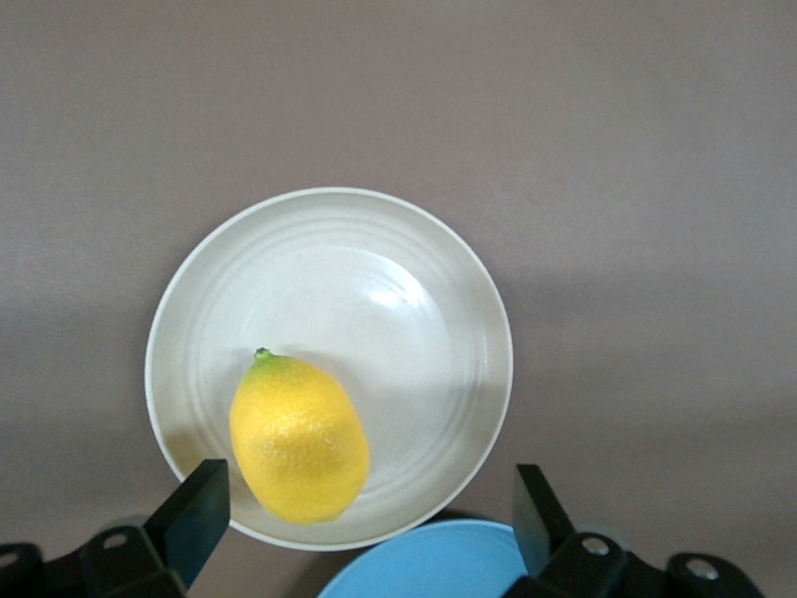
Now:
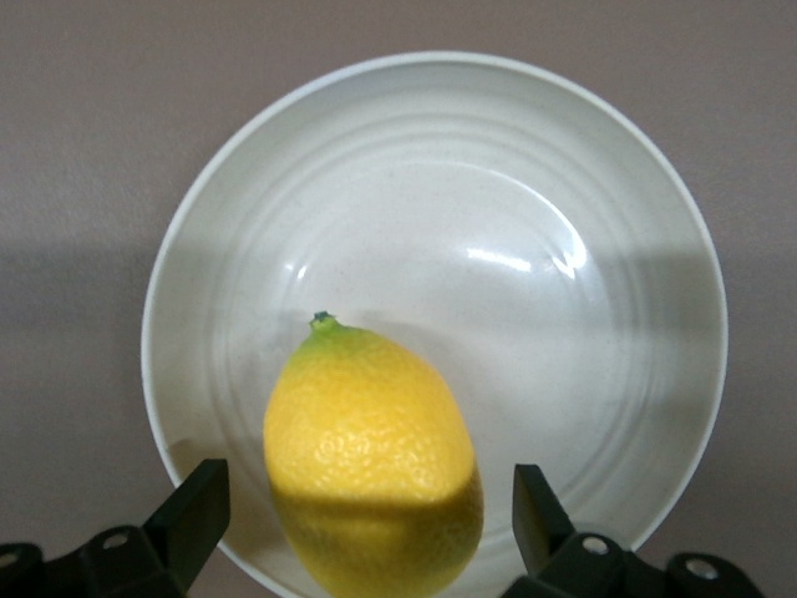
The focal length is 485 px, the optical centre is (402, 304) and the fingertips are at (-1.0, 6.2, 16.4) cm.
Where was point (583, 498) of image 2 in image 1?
[441, 454]
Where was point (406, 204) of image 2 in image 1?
[310, 274]
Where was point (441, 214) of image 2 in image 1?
[333, 279]
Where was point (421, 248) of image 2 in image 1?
[322, 301]
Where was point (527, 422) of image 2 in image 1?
[401, 408]
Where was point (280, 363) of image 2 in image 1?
[236, 381]
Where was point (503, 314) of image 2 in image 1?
[379, 339]
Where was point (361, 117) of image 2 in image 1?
[278, 224]
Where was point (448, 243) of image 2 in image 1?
[339, 297]
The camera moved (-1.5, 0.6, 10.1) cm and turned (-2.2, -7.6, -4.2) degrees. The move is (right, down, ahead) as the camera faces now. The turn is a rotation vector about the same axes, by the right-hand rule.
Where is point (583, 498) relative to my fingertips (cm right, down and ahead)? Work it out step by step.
Match in image 1: (441, 454)
Lens distortion: small
Corrected for the turn = (441, 454) rotated by (2.2, 7.6, 4.2) degrees = (495, 441)
Disparity in x = 495 - 583 = -88 px
Pixels from centre = 495 - 402 = 93 px
Depth = (focal length * move right - pixels from centre * move ahead) / disparity = (485 * (-1.5) - 93 * 10.1) / (-88) = (-727.5 - 939.3) / (-88) = -1666.8 / (-88) = 18.9 cm
Right of the camera = (x - centre x) * depth / focal length = (583 - 402) * 18.9 / 485 = 7.1 cm
Down from the camera = (y - centre y) * depth / focal length = (498 - 304) * 18.9 / 485 = 7.6 cm
From the fingertips = (right, down, depth) - fingertips = (7.1, 7.6, 18.9) - (-1.0, 6.2, 16.4) = (8.1, 1.4, 2.5) cm
Between the fingers? no
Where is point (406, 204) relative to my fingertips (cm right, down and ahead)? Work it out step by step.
Match in image 1: (310, 274)
Lens distortion: small
Corrected for the turn = (310, 274) rotated by (2.2, 7.6, 4.2) degrees = (378, 252)
Disparity in y = 252 - 204 = 48 px
Pixels from centre = 252 - 304 = -52 px
Depth = (focal length * move down - pixels from centre * move ahead) / disparity = (485 * 0.6 - (-52) * 10.1) / 48 = (291 - (-525.2)) / 48 = 816.2 / 48 = 17.0 cm
Right of the camera = (x - centre x) * depth / focal length = (406 - 402) * 17.0 / 485 = 0.1 cm
Down from the camera = (y - centre y) * depth / focal length = (204 - 304) * 17.0 / 485 = -3.5 cm
From the fingertips = (right, down, depth) - fingertips = (0.1, -3.5, 17.0) - (-1.0, 6.2, 16.4) = (1.1, -9.7, 0.6) cm
Between the fingers? no
